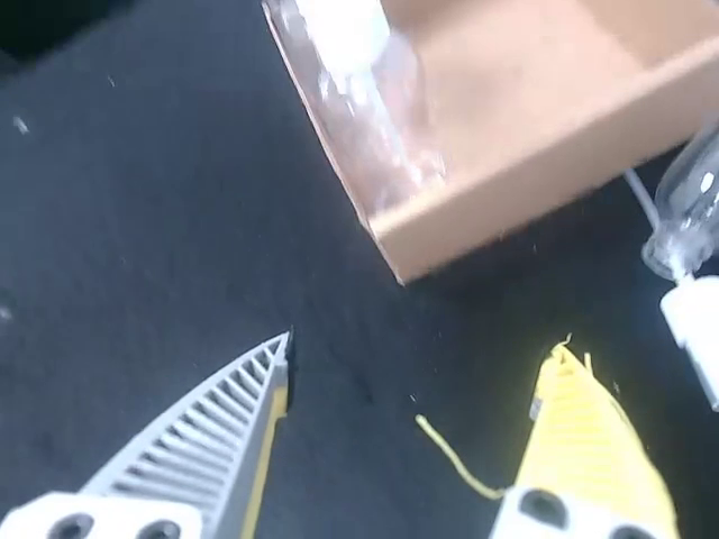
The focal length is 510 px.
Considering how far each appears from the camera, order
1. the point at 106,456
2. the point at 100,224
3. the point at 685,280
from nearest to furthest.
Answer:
the point at 685,280, the point at 106,456, the point at 100,224

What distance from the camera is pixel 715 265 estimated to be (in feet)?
0.682

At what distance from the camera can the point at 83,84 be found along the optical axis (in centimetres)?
42.6

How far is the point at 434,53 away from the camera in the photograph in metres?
0.310

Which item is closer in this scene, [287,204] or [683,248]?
[683,248]

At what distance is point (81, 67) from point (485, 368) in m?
0.420

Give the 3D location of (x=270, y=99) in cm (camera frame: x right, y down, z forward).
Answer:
(-5.1, -11.0, 34.3)

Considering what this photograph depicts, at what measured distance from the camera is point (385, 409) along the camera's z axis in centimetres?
22.8

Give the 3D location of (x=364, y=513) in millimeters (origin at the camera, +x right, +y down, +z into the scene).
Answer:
(8, 103, 212)

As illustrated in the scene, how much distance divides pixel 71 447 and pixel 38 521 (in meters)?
0.237

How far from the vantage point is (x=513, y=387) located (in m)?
0.213

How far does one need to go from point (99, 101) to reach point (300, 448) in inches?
12.88

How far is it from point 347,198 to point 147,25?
11.04 inches

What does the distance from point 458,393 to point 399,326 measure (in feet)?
0.136

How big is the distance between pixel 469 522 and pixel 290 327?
0.393 feet

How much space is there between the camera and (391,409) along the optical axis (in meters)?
0.227

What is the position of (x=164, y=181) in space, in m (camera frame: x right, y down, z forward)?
(-0.121, -0.055, 0.341)

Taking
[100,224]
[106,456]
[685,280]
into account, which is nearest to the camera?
[685,280]

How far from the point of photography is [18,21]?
1.898 ft

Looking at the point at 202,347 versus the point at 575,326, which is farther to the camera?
the point at 202,347

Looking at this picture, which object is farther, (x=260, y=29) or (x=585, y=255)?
(x=260, y=29)

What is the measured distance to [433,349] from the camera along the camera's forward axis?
0.232 meters

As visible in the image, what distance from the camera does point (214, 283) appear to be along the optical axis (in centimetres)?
29.0
